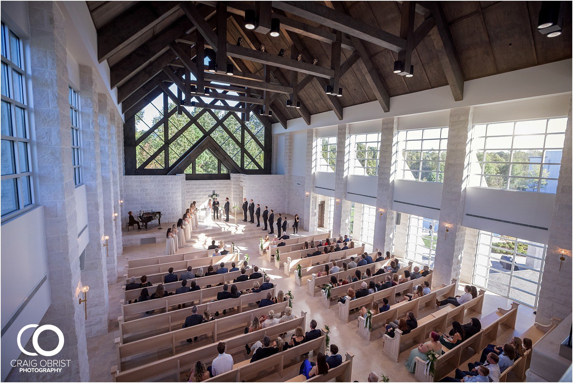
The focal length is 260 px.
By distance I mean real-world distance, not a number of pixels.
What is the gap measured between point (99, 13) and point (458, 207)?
1207cm

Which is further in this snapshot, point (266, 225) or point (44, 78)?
point (266, 225)

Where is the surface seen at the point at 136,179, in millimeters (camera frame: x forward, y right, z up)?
(15523, -8865, 697)

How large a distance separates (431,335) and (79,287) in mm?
7236

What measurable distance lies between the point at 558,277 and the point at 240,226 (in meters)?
13.9

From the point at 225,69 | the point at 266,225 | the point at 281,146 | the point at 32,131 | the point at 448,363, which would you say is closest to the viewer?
the point at 32,131

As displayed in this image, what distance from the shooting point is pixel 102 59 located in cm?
652

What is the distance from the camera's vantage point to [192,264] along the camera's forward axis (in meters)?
9.89

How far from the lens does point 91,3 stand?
5359 millimetres

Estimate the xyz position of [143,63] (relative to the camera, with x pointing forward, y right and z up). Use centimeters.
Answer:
(905, -491, 441)

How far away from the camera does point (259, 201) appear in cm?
1955

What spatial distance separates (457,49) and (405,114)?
304cm

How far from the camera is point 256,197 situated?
19375 mm

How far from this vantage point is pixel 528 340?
5.52m

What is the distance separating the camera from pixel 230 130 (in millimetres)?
19422

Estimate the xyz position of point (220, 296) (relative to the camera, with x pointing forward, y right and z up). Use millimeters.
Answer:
(7348, -1845, -2941)

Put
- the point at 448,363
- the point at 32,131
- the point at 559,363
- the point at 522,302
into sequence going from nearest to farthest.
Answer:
1. the point at 32,131
2. the point at 559,363
3. the point at 448,363
4. the point at 522,302

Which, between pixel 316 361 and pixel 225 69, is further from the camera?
pixel 225 69

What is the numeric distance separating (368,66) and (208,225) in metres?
12.1

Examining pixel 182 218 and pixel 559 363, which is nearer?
pixel 559 363

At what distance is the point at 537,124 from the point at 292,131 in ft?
44.4

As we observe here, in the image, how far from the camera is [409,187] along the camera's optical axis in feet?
38.8

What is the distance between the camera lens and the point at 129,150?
16.2 meters
